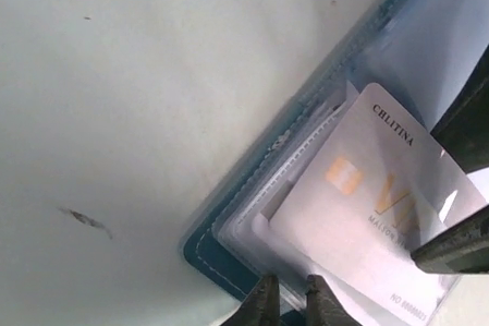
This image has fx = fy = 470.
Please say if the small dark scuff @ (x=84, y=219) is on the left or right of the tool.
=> Left.
